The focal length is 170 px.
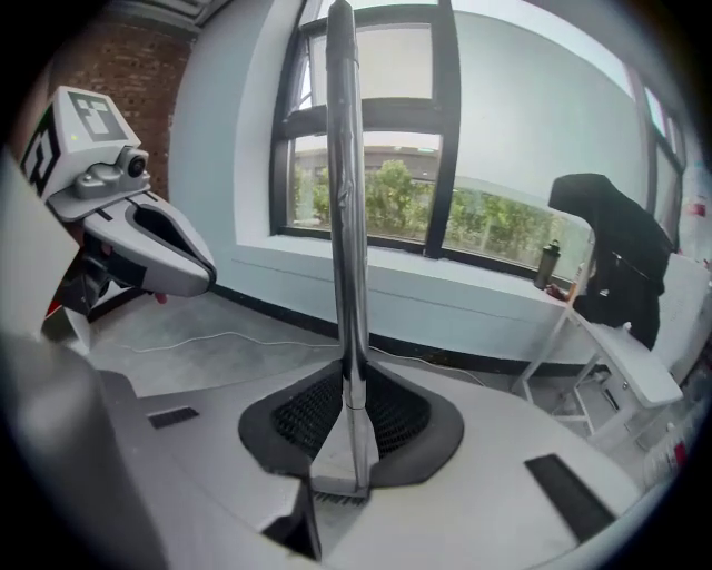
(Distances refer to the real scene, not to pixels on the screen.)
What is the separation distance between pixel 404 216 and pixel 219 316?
1121mm

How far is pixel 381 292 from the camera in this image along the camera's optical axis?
0.590m

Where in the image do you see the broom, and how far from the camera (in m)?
(345, 223), 0.090 m

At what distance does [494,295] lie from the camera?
46.8 cm

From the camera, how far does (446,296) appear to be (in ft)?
1.714

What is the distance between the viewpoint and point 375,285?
1.924ft

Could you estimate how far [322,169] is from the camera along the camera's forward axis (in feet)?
2.779

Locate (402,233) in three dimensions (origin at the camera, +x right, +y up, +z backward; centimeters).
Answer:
(24.2, 24.9, -83.8)

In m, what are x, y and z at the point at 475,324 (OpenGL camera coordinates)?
(0.431, -0.155, -0.521)

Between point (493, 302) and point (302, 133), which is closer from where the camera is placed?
point (493, 302)

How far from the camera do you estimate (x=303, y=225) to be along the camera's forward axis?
38.72 inches

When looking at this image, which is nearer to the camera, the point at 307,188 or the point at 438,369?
the point at 438,369

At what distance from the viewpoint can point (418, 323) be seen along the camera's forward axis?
23.13 inches

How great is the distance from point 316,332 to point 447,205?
2.635 feet

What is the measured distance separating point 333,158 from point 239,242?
2.881 ft

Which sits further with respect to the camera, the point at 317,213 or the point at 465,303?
the point at 317,213

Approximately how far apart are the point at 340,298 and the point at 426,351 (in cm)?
65.3

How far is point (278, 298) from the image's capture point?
2.506 ft
